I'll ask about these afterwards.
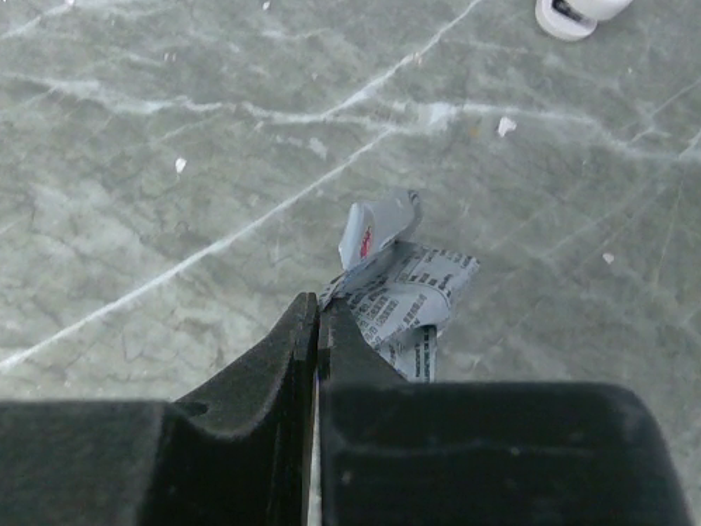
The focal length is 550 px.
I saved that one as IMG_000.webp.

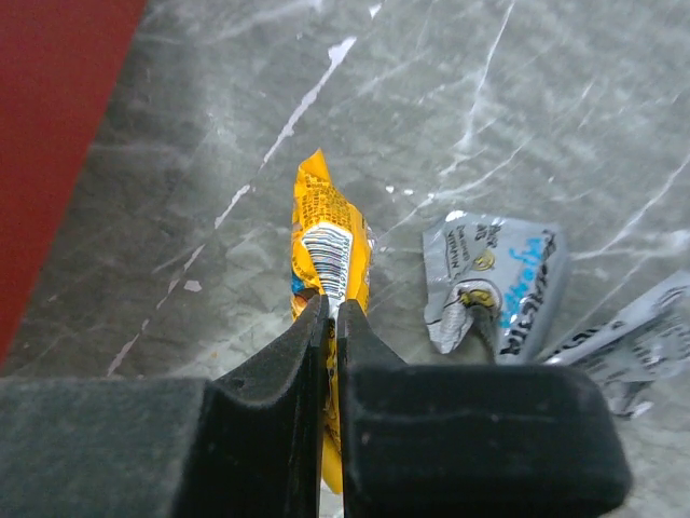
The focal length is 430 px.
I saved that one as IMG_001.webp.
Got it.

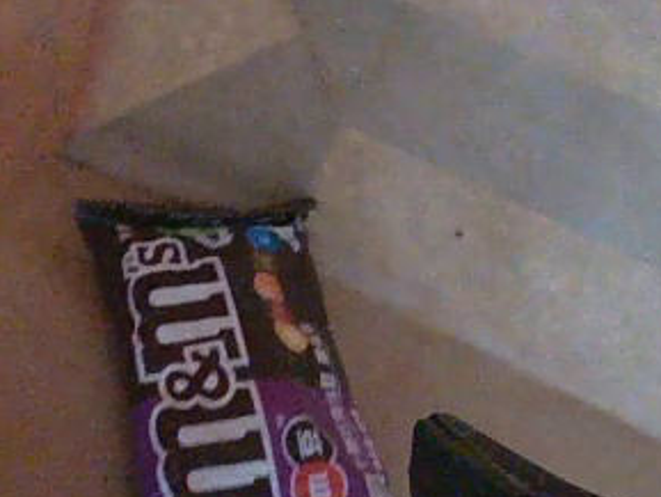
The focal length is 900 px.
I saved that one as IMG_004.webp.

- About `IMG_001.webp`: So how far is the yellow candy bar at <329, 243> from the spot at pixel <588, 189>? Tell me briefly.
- I'd say 180 mm.
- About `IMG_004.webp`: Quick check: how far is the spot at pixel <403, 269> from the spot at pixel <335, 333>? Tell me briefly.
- Around 25 mm.
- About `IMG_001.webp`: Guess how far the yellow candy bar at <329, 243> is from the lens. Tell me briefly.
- The yellow candy bar at <329, 243> sits about 159 mm away.
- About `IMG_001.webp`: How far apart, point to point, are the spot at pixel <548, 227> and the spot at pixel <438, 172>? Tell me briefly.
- Straight line: 68 mm.
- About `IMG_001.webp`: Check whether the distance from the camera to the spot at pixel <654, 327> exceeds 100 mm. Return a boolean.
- True
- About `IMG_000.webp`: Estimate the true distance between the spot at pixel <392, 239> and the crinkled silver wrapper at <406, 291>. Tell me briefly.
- Just about 18 mm.
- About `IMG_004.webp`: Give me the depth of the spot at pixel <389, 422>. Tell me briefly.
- 213 mm.
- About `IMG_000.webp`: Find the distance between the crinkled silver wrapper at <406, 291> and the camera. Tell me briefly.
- 176 mm from the camera.
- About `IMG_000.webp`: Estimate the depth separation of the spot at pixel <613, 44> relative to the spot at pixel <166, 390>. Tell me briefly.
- 62 mm more distance.
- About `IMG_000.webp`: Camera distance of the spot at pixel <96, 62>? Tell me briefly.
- I'd say 202 mm.
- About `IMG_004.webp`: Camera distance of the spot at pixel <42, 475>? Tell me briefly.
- Its depth is about 182 mm.
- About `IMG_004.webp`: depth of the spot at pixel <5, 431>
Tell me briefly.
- It's roughly 186 mm from the lens.
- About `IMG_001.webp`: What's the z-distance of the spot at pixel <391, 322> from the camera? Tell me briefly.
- About 231 mm from the camera.
